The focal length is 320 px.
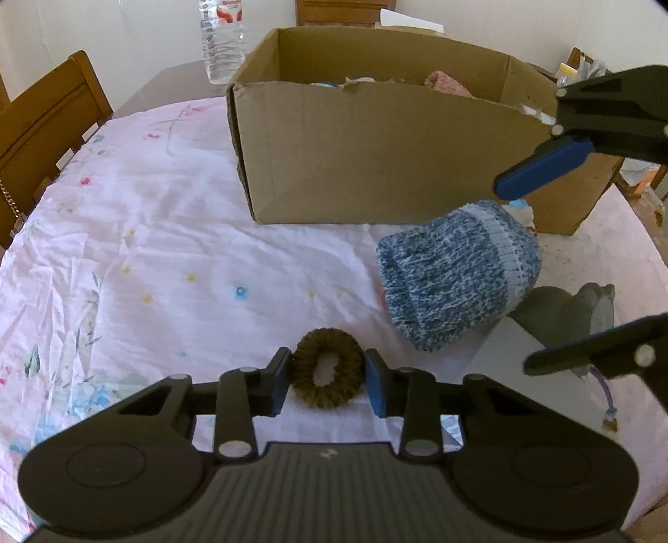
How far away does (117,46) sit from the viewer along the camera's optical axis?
882 millimetres

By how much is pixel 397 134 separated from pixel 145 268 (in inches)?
7.32

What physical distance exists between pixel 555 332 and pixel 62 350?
297 millimetres

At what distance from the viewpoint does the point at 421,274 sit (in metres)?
0.126

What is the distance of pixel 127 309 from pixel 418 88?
21.6 centimetres

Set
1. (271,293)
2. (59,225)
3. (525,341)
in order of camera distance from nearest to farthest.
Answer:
1. (525,341)
2. (271,293)
3. (59,225)

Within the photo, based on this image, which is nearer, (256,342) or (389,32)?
(256,342)

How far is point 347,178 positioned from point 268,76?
143 mm

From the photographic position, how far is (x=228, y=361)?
0.532 ft

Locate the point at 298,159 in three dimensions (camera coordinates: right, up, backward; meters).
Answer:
(-0.021, 0.066, -0.178)

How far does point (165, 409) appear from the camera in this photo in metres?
0.071

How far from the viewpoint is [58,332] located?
6.24 inches

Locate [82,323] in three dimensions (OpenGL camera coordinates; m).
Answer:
(-0.171, -0.034, -0.165)

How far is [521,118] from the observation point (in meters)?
0.146

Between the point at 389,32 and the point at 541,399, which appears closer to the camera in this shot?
the point at 541,399

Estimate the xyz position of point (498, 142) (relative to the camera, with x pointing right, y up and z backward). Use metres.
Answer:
(0.099, 0.078, -0.162)

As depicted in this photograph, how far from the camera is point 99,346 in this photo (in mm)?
157

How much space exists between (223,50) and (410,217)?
0.403m

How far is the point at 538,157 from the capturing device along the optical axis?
0.121 meters

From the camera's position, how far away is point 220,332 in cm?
17.2

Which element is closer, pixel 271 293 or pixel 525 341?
pixel 525 341

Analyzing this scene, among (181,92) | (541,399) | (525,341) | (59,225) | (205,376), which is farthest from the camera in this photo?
(181,92)

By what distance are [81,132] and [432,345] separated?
62.7 centimetres
